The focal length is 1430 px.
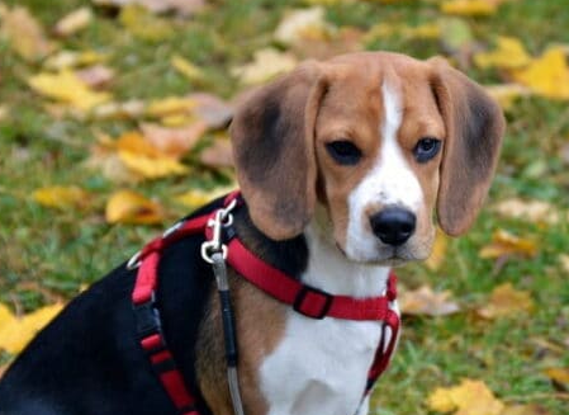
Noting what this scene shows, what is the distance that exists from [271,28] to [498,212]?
6.15 feet

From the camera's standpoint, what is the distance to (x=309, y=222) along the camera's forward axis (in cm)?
354

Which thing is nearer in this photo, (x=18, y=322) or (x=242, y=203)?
(x=242, y=203)

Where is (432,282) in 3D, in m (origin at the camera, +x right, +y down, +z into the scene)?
(0.56, 0.28, 5.45)

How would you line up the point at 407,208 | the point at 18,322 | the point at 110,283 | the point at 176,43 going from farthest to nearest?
1. the point at 176,43
2. the point at 18,322
3. the point at 110,283
4. the point at 407,208

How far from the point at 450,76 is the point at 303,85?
38 cm

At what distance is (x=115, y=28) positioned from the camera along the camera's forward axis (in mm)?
7070

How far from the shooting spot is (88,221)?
5656 millimetres

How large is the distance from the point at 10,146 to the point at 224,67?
1254 mm

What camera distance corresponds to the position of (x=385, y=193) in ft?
11.0

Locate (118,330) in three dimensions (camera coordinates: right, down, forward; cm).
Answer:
(-45, 33, 383)

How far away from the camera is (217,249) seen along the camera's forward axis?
3657 millimetres

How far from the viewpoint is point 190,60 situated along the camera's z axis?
22.5ft

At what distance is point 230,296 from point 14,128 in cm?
279

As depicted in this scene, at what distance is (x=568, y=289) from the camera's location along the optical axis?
539 cm

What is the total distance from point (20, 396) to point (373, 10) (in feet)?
13.2

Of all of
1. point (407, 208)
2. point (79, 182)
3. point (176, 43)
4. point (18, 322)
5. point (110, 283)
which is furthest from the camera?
point (176, 43)

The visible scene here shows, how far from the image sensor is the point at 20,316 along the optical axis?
201 inches

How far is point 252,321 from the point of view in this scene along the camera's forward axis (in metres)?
3.58

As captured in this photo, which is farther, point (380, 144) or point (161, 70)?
point (161, 70)

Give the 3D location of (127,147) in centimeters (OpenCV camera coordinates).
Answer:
(-65, -25, 594)

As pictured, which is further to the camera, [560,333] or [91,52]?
[91,52]

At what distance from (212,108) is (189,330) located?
2693mm
